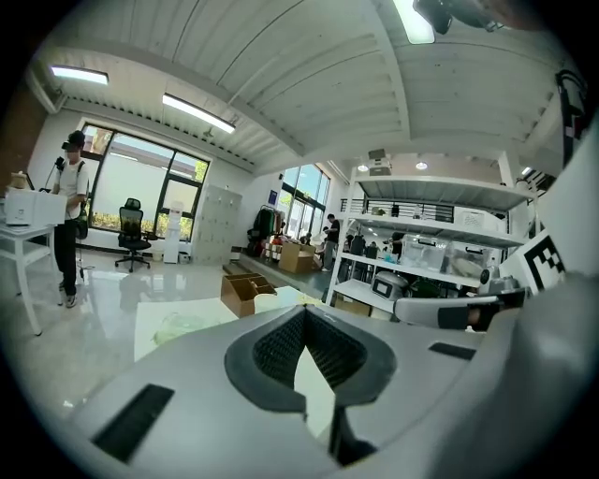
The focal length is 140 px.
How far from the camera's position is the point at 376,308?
3.940ft

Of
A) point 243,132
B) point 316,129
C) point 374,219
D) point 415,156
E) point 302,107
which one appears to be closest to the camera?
point 374,219

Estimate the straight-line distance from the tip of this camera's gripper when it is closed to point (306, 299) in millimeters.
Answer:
468

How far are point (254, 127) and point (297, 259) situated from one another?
2.681 meters

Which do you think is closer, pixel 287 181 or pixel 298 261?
pixel 298 261

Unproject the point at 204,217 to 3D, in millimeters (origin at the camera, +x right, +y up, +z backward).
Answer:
(-2117, 439, -2710)

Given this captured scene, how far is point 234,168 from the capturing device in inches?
134.05

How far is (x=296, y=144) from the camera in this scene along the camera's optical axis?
2.405 metres

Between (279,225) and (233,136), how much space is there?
2.671 metres

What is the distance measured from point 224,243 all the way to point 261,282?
297.1 cm

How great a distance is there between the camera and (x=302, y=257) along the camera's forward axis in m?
2.969

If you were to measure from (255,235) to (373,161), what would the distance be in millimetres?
3193

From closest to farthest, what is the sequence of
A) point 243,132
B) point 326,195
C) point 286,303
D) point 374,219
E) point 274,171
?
1. point 286,303
2. point 374,219
3. point 243,132
4. point 274,171
5. point 326,195

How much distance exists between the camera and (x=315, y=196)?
20.696 ft

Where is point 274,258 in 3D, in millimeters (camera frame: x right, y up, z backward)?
(-648, -510, -3338)

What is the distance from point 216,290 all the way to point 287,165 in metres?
2.847

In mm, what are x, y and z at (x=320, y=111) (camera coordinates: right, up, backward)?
(266, 1771, -1583)

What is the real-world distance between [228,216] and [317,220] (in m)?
4.242

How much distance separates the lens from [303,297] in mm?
550

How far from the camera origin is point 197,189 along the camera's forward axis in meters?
3.025

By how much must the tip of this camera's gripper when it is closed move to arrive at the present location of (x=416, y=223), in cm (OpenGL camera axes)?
(96.9, 17.6, -88.8)

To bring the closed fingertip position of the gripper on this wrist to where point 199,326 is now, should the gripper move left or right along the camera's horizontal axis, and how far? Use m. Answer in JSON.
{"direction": "left", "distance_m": 0.269}

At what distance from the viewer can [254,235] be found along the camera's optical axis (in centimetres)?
370.0

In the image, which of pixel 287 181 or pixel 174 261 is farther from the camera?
pixel 287 181

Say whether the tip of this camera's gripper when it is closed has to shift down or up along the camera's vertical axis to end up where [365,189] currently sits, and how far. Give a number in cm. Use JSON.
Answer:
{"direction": "up", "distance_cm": 65.5}

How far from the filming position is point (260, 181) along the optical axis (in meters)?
4.043

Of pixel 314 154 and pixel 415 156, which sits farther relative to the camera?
pixel 415 156
